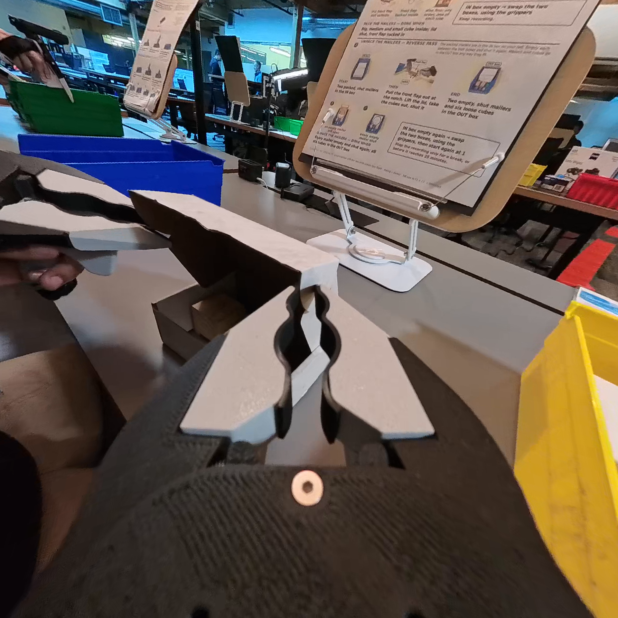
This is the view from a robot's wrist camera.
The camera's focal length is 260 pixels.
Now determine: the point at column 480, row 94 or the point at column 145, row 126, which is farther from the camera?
The point at column 145, row 126.
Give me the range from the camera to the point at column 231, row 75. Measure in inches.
93.1 in.
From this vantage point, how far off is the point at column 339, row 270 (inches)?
18.1 in.
